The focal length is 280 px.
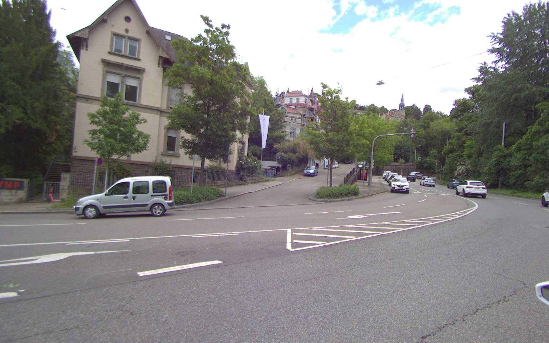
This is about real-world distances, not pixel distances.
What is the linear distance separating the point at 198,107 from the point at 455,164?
170 feet

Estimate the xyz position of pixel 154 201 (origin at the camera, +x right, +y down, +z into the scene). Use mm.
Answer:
(-5442, 1207, 12512)

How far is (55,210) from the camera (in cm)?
1398

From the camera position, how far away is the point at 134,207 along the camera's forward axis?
1230 cm

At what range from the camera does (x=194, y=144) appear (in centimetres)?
2032

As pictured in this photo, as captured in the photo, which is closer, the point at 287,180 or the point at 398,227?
the point at 398,227

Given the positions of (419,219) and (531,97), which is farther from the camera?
(531,97)

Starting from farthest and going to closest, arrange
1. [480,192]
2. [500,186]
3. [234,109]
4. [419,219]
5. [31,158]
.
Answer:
[500,186] → [480,192] → [31,158] → [234,109] → [419,219]

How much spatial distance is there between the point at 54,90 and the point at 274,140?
31.7 m

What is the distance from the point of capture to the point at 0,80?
53.2 ft

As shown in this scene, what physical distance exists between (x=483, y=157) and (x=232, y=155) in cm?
3796

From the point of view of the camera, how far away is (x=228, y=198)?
784 inches

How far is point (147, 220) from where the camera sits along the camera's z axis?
34.0 feet

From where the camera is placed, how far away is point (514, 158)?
113ft

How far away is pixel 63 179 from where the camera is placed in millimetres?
19784

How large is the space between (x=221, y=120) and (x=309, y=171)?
81.5ft

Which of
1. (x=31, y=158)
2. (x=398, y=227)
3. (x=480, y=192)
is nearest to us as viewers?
(x=398, y=227)

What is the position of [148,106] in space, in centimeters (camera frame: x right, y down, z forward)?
(-1071, -541, 2363)

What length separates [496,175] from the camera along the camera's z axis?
3924 cm

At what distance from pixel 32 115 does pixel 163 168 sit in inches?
343

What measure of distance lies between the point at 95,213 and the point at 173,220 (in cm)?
490

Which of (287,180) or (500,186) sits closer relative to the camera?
(287,180)

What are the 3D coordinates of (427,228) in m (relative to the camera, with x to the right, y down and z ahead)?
(4.67, 1.64, 8.72)
